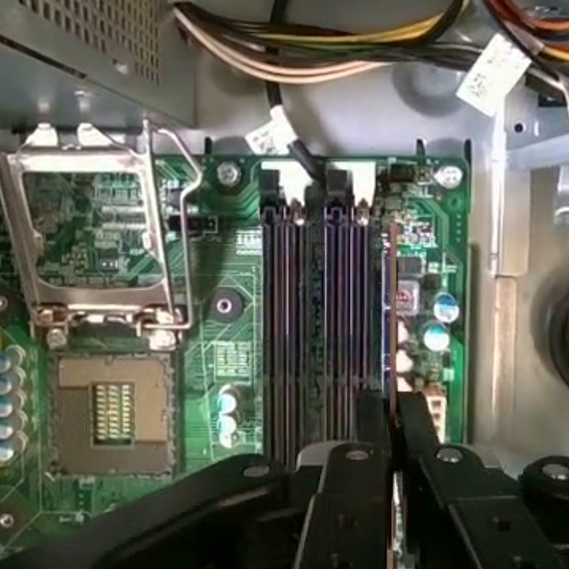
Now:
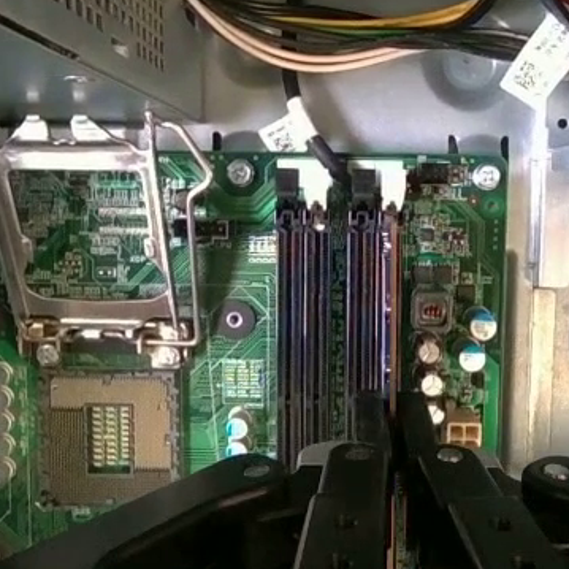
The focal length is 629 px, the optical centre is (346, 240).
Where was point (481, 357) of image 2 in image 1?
[444, 337]
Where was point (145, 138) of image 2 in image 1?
[142, 143]
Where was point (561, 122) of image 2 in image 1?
[518, 127]
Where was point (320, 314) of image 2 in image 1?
[301, 300]
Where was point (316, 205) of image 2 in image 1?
[295, 202]
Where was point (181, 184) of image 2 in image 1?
[175, 184]
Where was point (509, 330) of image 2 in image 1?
[473, 315]
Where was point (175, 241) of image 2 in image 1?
[170, 235]
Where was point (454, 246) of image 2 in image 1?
[421, 238]
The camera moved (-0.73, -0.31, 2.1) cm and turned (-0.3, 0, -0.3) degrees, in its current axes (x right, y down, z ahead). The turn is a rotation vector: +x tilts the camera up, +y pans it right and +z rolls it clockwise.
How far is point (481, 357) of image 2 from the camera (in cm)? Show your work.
Match in image 1: (444, 337)
Lens distortion: small
With the camera's turn undone = (444, 337) rotated by (0.3, 0, 0.3) degrees = (443, 334)
Shift in x = 443 − 481 = -38 px
Pixels from centre = 443 − 346 = 97 px
Depth = (focal length × move right − pixels from centre × move ahead) ÷ shift = (629 × (-0.73) − 97 × 2.1) ÷ (-38) = (-459.17 − 203.7) ÷ (-38) = -662.87 ÷ (-38) = 17.4 cm
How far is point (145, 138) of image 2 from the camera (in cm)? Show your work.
Match in image 1: (142, 143)
Lens distortion: small
With the camera's turn undone = (142, 143) rotated by (0.3, 0, 0.3) degrees = (142, 139)
Shift in x = 142 − 145 = -3 px, too small to triangulate
Depth by eye ≈ 15.7 cm
